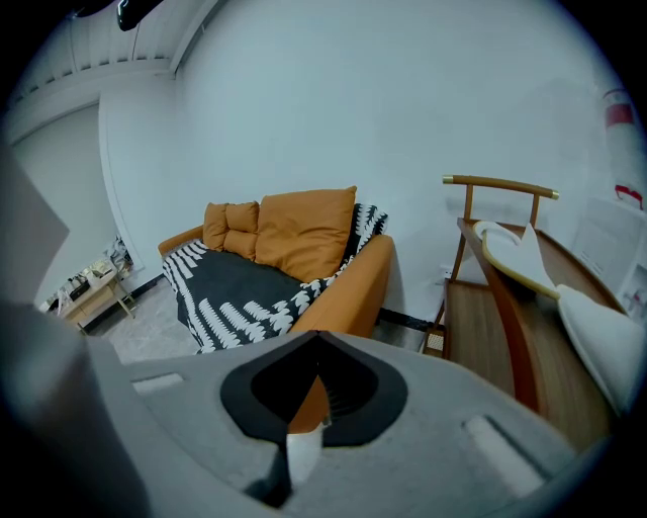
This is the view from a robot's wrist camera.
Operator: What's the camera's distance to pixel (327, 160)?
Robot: About 57.8 cm.
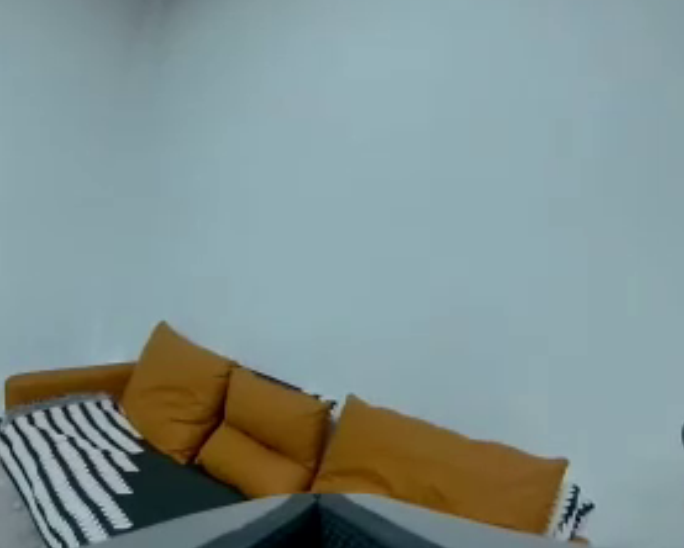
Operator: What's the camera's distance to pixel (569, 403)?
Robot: About 74.4 cm.
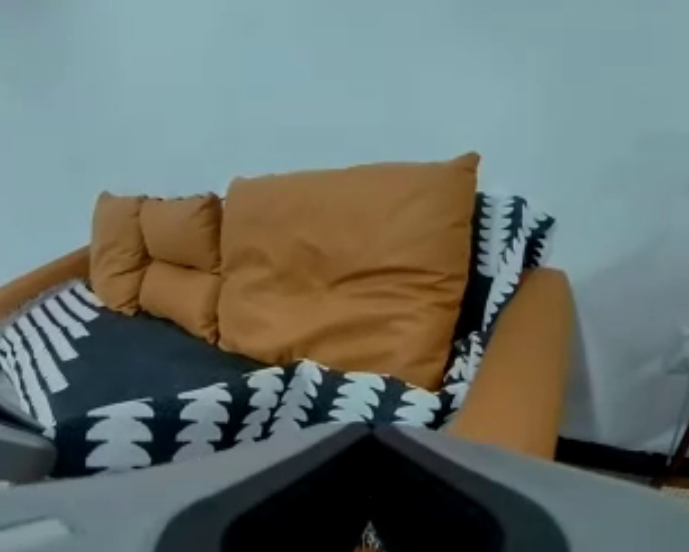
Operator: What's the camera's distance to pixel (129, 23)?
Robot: About 73.4 cm.
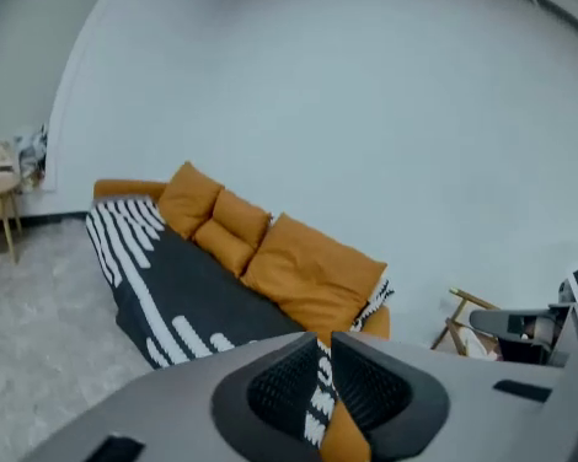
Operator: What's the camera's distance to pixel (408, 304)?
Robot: About 68.5 cm.
